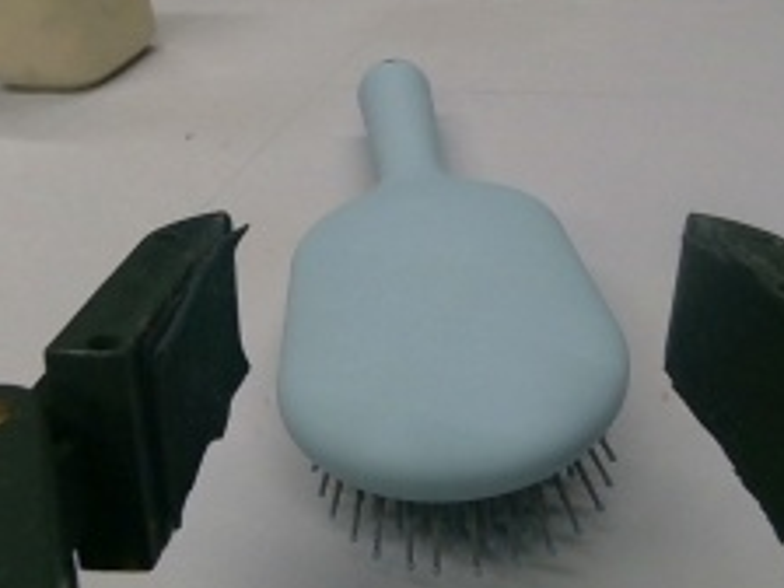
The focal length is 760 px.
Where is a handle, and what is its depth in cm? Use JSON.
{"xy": [397, 110], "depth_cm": 26.8}
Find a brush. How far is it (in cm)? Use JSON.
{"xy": [453, 344], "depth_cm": 15.2}
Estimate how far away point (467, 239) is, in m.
0.184
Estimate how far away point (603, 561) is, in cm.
15.8
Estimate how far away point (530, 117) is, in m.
0.318
